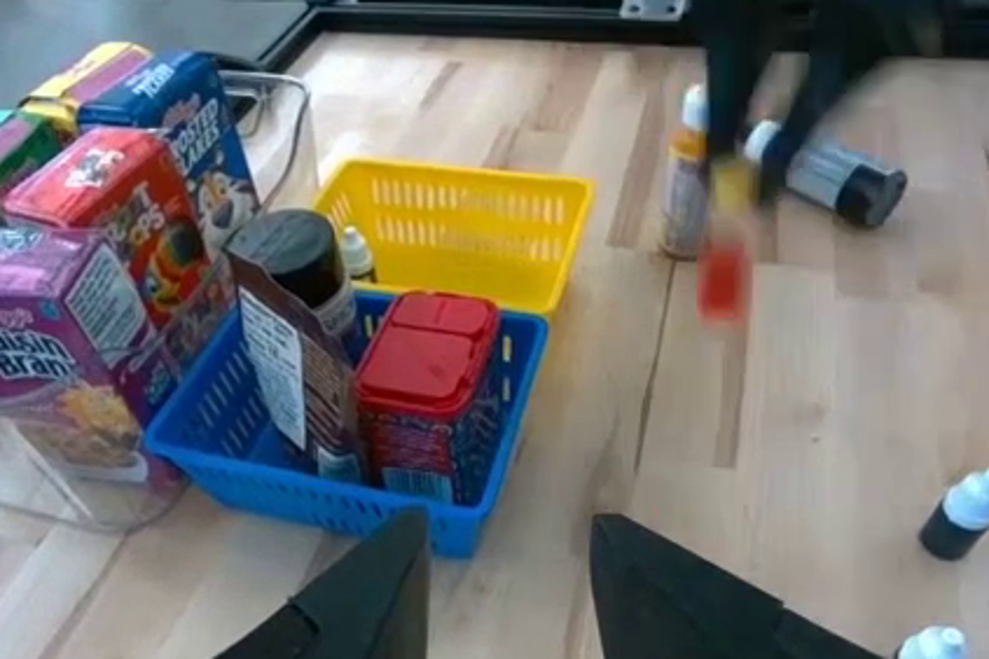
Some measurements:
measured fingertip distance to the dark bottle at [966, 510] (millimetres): 260
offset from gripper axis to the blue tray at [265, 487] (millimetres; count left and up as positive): +83, -81
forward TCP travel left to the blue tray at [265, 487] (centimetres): 18.4
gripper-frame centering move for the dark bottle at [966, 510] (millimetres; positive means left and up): -190, -79
